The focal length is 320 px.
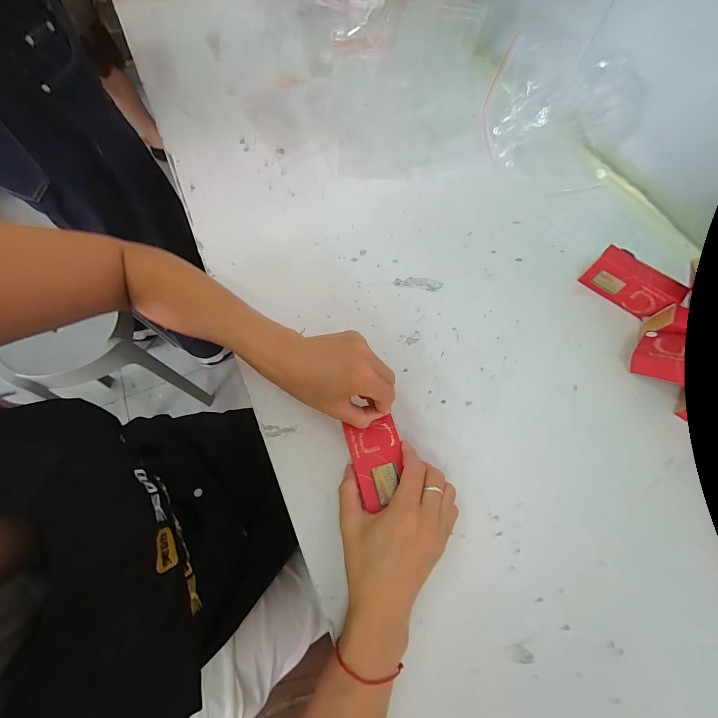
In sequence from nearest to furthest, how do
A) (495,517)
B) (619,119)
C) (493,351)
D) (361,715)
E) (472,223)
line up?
(361,715)
(495,517)
(493,351)
(472,223)
(619,119)

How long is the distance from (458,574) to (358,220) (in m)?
0.46

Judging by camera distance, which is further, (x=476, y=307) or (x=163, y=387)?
(x=163, y=387)

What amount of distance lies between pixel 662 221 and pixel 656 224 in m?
0.02

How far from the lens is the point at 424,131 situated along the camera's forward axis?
59.0 centimetres

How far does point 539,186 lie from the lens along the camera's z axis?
0.54 meters

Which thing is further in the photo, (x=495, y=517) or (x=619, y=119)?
(x=619, y=119)

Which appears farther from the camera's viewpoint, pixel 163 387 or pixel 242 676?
pixel 163 387

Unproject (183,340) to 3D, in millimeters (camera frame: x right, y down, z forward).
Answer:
(-591, -61, 1094)

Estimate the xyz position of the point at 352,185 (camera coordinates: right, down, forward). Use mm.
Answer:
(-11, -284, 530)

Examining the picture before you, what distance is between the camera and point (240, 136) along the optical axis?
1.865ft

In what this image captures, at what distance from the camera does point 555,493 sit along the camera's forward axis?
0.34 metres

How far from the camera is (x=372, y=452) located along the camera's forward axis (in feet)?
1.02

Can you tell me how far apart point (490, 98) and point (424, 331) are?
41.1cm

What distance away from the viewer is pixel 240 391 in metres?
1.17

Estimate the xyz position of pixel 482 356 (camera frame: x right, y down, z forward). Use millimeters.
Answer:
(153, -3, 401)

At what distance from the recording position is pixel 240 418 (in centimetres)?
58.4

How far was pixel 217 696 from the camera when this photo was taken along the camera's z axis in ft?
1.28

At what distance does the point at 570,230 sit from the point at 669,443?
12.81 inches

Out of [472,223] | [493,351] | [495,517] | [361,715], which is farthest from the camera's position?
[472,223]

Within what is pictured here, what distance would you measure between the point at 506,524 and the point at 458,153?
0.57m

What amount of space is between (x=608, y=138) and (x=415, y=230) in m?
0.40

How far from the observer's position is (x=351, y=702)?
224mm
